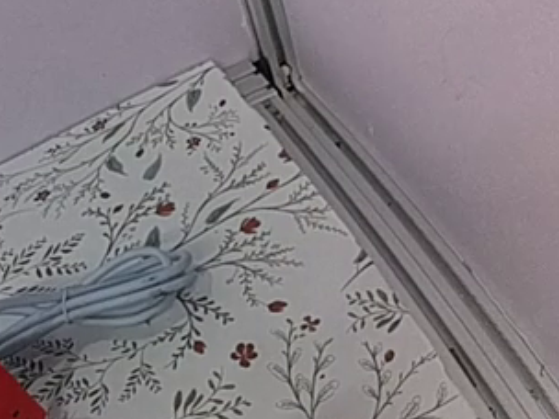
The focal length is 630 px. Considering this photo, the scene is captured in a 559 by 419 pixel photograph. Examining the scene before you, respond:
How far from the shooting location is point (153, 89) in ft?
1.97

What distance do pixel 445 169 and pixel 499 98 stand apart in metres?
0.11

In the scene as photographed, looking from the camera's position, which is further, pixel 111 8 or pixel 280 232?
pixel 111 8

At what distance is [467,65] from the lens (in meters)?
0.33

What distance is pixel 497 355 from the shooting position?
1.230 ft

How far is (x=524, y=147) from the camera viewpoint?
0.31m

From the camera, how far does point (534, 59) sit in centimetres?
26.6

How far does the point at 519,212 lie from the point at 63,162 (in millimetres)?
400

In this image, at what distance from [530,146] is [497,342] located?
143 mm

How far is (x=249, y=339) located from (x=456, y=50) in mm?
216

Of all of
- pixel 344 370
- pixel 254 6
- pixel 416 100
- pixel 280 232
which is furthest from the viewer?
pixel 254 6

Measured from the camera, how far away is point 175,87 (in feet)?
1.95

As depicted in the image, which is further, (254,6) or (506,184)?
(254,6)

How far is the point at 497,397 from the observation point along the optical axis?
13.75 inches

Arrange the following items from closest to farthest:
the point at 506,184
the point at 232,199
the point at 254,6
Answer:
the point at 506,184, the point at 232,199, the point at 254,6

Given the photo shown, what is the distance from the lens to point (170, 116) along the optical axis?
56.4 cm

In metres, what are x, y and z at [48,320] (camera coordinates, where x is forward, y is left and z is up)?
(0.392, 0.152, -0.074)

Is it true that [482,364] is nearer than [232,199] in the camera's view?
Yes

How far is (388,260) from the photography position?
442 millimetres

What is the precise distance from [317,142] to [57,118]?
0.817ft

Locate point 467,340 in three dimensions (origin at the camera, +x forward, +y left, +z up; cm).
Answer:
(38.4, -12.2, -8.1)

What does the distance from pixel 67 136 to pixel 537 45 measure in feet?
1.49

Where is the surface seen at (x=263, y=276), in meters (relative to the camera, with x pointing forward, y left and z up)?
(0.425, 0.011, -0.045)
